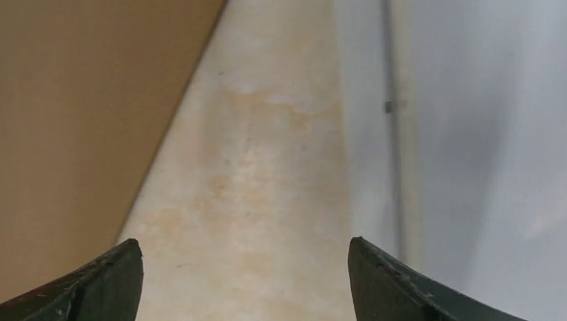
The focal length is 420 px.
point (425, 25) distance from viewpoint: 17.7 cm
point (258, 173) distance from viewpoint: 22.1 cm
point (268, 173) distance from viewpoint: 21.9 cm
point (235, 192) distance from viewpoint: 22.9 cm
